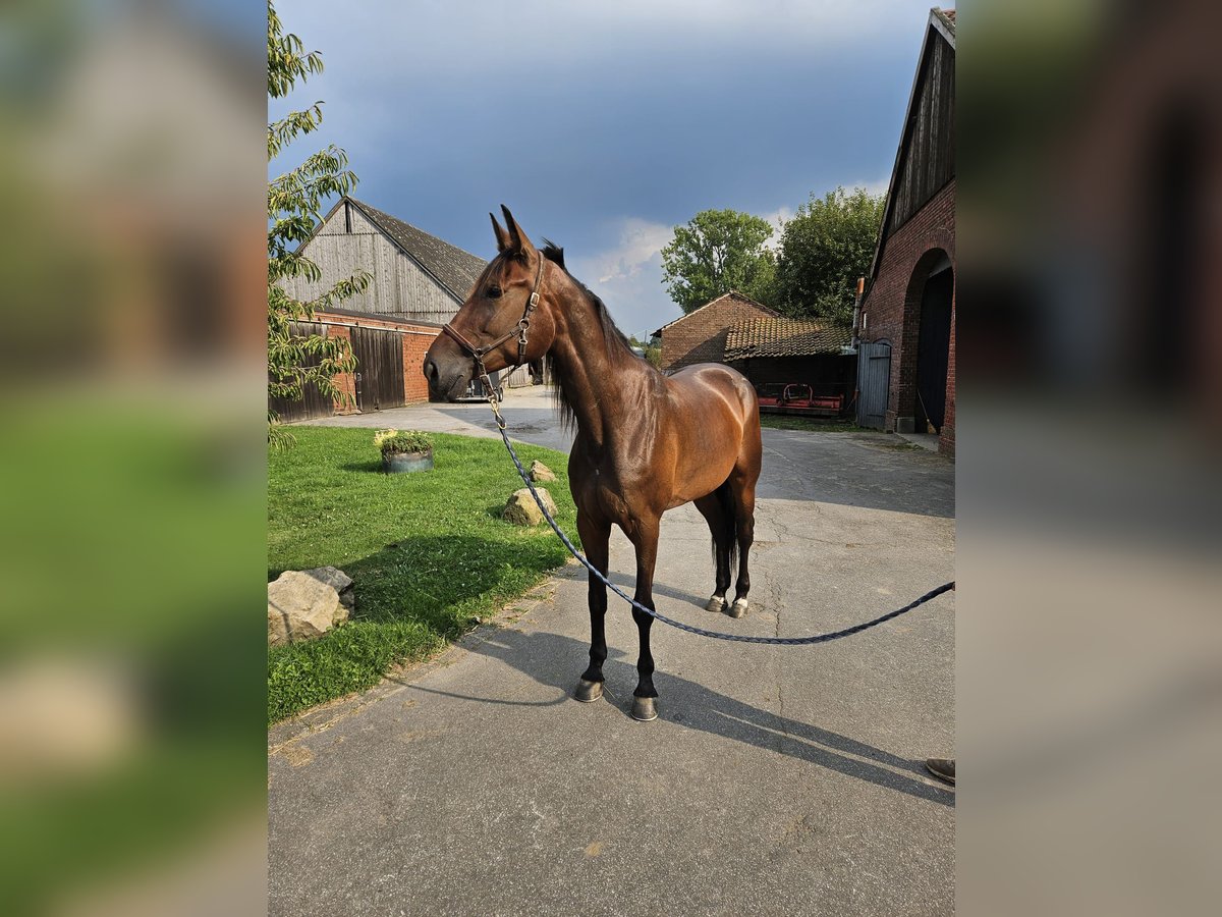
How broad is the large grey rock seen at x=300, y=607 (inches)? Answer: 15.5 inches
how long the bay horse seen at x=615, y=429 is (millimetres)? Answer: 2186 millimetres
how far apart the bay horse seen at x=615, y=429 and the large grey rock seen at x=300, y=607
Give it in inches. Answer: 79.2 inches
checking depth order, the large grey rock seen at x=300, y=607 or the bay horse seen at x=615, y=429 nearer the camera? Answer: the bay horse
